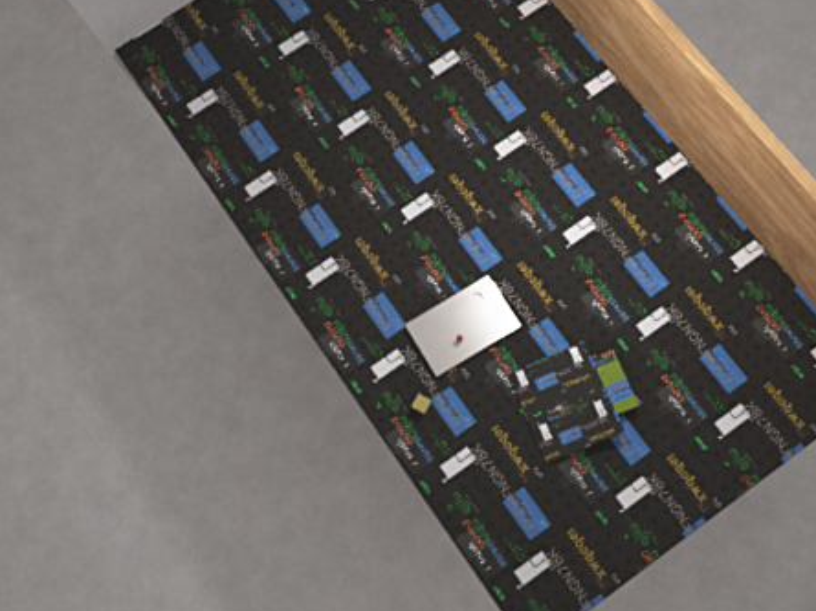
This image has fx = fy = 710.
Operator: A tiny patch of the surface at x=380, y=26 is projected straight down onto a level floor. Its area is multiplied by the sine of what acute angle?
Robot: 90°.
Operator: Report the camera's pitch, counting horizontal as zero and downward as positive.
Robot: 74°.
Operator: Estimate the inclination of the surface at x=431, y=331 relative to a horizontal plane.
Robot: 0°.
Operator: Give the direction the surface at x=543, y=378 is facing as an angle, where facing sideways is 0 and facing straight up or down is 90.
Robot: 79°.
